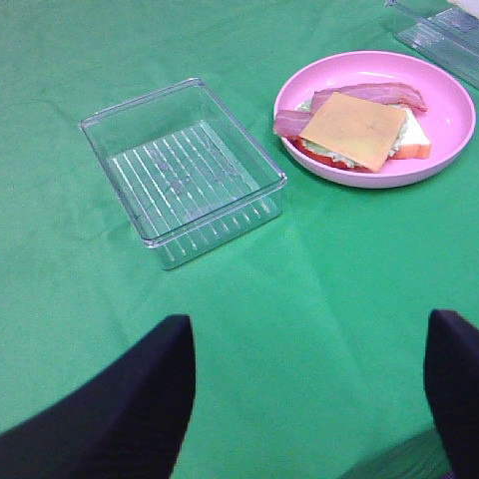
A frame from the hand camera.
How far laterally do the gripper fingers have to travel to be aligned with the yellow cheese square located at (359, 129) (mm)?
58 mm to the right

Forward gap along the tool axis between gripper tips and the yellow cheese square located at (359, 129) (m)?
approx. 0.394 m

